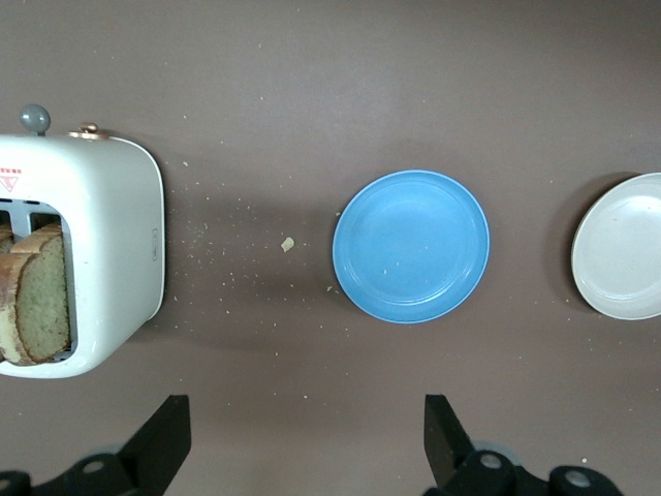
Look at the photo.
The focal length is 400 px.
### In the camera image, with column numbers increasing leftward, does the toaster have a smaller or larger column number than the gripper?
Larger.

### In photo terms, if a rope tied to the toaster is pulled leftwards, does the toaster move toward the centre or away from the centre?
Away from the centre.

